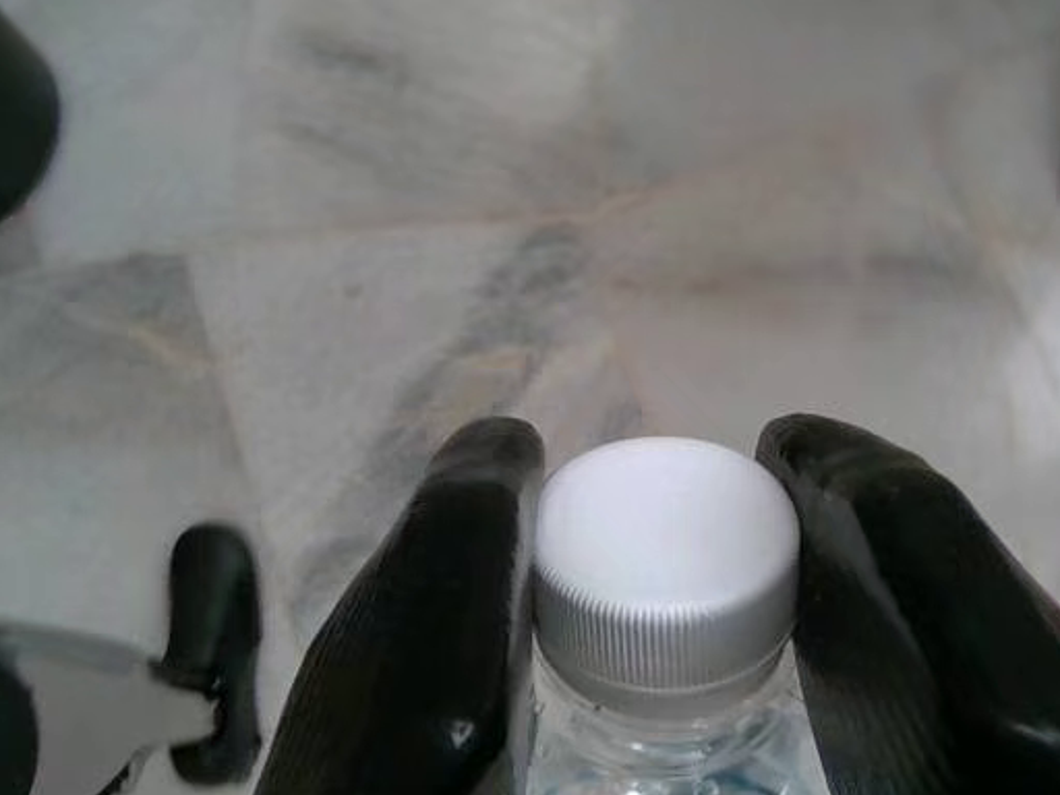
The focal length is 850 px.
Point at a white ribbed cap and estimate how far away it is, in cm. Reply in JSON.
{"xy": [669, 564], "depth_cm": 7.8}
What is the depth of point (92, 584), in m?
0.698
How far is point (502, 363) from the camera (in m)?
0.698
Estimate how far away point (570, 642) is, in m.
0.078
